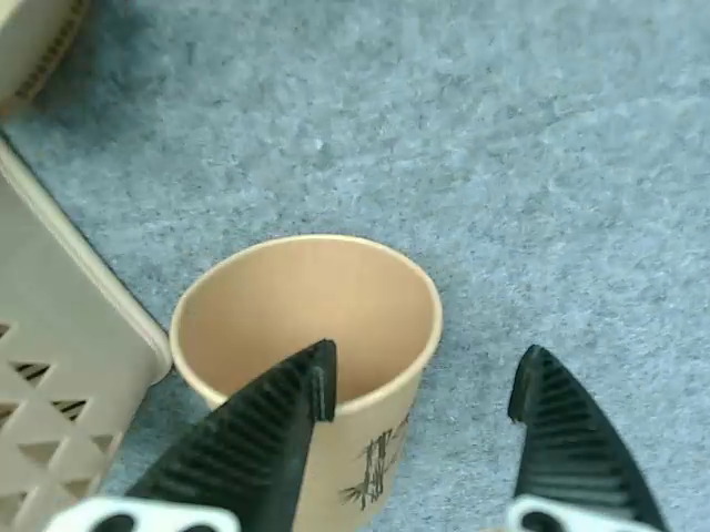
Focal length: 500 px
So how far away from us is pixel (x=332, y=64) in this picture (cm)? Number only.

16

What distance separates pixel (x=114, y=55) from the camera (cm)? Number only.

16

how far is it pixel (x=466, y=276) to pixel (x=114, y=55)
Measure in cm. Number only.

14

